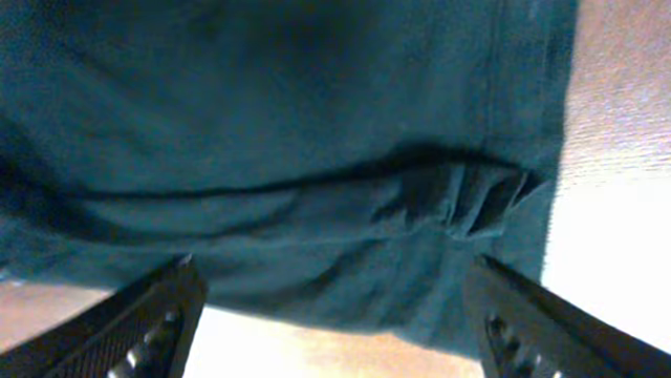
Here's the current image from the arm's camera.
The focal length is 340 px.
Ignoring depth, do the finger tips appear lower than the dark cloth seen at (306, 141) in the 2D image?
Yes.

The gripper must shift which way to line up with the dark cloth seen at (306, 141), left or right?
Left, as far as I can tell.

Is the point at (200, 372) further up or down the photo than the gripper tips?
The point at (200, 372) is further down in the photo.

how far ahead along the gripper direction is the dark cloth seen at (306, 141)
125 mm.

